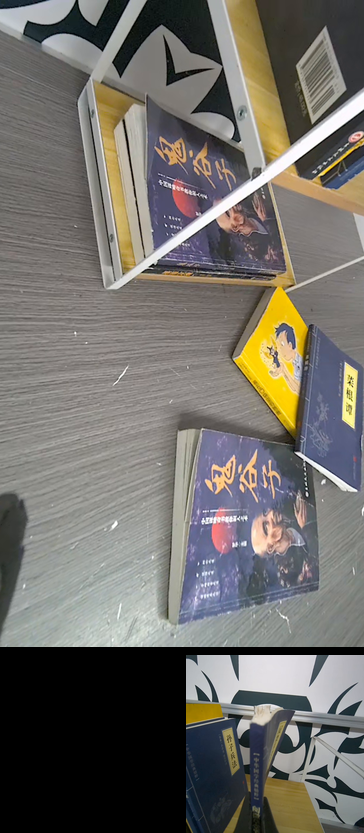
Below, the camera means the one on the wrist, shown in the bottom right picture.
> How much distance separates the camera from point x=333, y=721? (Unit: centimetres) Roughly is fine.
34 cm
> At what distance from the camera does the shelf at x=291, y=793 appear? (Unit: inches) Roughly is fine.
12 in
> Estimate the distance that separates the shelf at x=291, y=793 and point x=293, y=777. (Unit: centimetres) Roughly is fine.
16 cm
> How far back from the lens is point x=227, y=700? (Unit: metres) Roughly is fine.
0.34 m
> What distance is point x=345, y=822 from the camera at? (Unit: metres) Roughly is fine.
0.51 m
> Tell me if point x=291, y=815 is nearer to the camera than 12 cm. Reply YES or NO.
NO
